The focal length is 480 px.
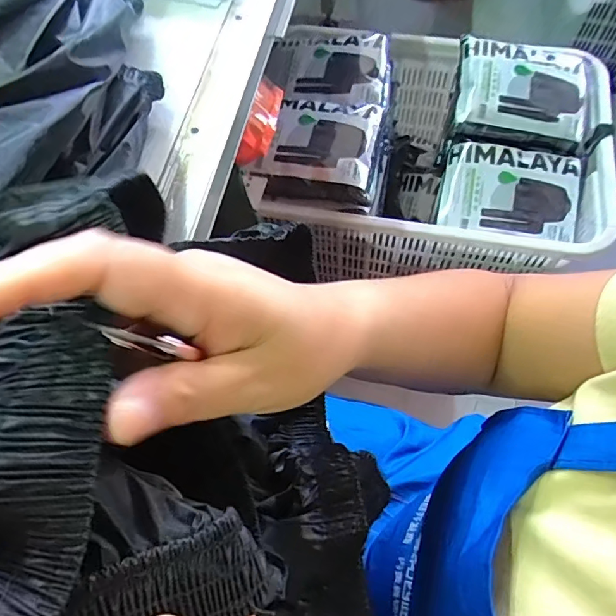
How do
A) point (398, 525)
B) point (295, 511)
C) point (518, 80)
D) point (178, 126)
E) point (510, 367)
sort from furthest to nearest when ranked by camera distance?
point (518, 80) > point (178, 126) > point (398, 525) > point (510, 367) > point (295, 511)

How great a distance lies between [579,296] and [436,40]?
1281 millimetres

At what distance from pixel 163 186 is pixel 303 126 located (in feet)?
2.20

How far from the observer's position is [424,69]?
1427 mm

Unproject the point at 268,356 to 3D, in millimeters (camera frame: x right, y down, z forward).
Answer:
(-14, 17, 168)

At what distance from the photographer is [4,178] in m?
0.28

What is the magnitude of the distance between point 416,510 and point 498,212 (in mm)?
840

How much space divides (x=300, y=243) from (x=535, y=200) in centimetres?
93.7

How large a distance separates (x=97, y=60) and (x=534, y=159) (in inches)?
41.66

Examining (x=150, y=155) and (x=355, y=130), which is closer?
(x=150, y=155)

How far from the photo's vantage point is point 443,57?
1.37 m

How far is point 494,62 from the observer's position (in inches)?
46.93

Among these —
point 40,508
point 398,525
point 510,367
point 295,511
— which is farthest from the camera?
point 398,525

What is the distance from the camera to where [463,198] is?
1099 mm

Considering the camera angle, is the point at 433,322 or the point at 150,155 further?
the point at 150,155

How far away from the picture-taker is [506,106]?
44.96 inches

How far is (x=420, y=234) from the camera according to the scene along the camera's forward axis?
1003 millimetres

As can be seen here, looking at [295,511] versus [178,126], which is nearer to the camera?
[295,511]

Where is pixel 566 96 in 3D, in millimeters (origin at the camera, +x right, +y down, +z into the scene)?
(628, -513, 1166)

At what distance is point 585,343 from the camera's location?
29.2cm

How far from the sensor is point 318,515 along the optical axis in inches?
9.76

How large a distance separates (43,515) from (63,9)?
19.72 inches

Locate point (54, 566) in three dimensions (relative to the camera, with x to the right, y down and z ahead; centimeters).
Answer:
(-6.7, 6.8, 12.7)
